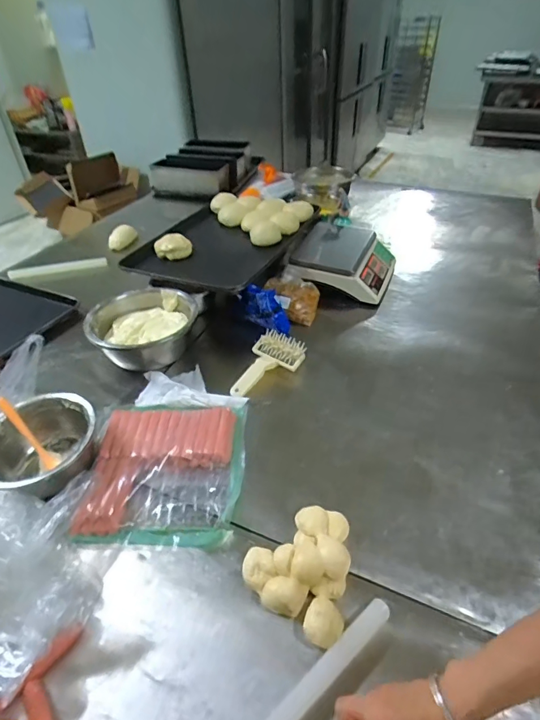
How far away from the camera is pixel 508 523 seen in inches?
25.52

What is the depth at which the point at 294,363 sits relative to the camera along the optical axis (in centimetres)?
93.0

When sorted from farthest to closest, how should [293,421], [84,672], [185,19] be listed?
[185,19], [293,421], [84,672]

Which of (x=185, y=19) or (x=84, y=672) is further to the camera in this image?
(x=185, y=19)

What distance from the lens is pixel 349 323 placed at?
108.3 centimetres

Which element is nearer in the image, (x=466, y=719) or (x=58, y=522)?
(x=466, y=719)

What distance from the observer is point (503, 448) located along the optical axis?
0.76 meters

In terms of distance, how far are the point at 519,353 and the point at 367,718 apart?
0.79m

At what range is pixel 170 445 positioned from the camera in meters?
0.73

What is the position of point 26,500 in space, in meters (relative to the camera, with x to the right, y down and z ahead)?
(-0.364, 0.211, 0.624)

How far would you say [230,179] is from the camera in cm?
169.0

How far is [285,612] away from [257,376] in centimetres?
44.8

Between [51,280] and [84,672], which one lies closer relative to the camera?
[84,672]

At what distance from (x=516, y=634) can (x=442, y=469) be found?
1.176ft

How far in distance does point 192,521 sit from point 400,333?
0.66 meters

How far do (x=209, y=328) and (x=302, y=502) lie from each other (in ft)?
1.94

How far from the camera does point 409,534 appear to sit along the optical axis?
63.5 cm

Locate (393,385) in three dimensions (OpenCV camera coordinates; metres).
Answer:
(0.260, 0.053, 0.875)

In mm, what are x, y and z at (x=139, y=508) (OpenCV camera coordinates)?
(-213, 243, 680)

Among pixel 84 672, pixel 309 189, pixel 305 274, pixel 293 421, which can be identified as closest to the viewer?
pixel 84 672

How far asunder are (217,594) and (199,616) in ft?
0.11

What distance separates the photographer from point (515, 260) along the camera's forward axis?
130.7 cm

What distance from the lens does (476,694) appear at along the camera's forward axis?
391 millimetres
